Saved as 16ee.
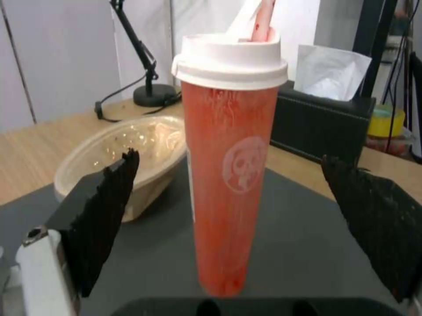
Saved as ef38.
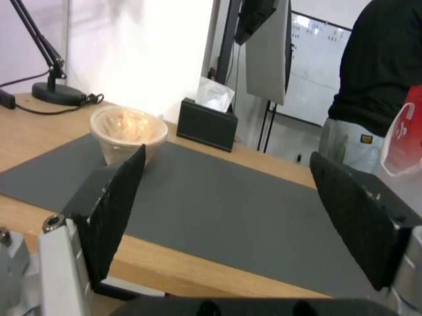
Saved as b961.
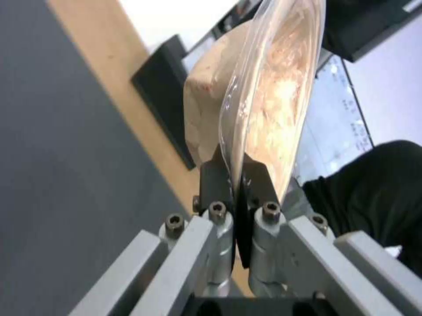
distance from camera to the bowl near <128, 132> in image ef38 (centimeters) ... 49.8
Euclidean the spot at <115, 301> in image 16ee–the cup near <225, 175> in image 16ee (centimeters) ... 16.7
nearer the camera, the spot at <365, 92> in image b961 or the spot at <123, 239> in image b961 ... spot at <123, 239> in image b961
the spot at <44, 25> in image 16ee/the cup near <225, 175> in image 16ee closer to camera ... cup near <225, 175> in image 16ee
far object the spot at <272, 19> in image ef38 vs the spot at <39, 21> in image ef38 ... spot at <272, 19> in image ef38
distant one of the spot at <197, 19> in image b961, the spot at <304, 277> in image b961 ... spot at <197, 19> in image b961
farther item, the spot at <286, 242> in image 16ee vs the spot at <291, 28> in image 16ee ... spot at <291, 28> in image 16ee
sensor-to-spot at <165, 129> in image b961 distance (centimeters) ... 43.3
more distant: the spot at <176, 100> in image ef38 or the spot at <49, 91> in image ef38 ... spot at <176, 100> in image ef38
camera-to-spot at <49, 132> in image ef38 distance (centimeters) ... 47.2
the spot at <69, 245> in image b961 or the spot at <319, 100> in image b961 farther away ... spot at <319, 100> in image b961
